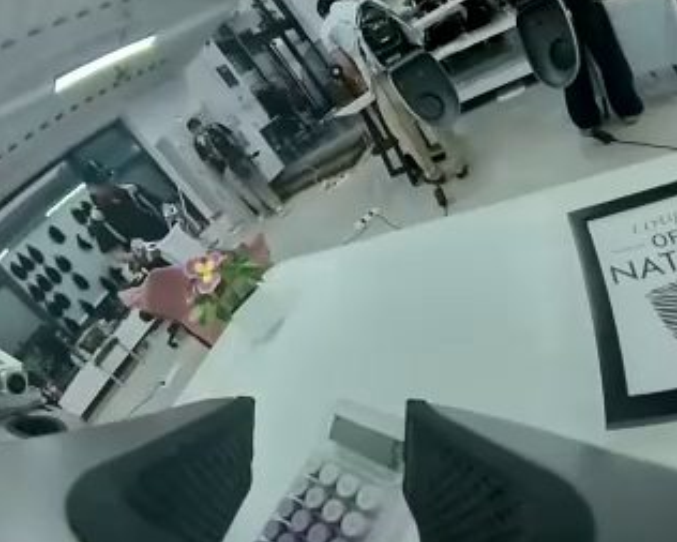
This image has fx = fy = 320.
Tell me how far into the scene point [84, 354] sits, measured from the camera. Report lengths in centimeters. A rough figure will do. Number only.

318

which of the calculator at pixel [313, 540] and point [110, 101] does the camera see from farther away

point [110, 101]

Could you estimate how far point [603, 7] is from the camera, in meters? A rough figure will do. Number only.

1.04

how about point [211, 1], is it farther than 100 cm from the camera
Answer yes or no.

Yes

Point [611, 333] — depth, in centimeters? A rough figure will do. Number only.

19

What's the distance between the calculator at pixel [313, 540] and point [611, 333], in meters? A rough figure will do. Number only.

0.26

